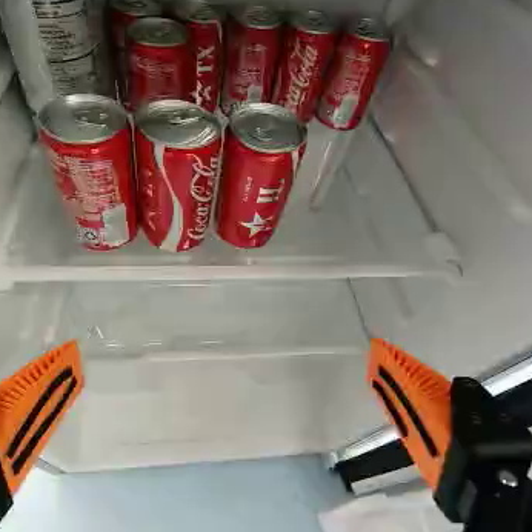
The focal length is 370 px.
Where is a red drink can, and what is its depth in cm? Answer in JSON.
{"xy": [177, 136], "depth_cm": 23.3}
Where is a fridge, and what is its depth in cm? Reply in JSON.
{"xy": [512, 191], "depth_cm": 27.4}
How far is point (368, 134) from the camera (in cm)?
45.6
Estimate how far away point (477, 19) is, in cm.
29.9
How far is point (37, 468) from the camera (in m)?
0.53
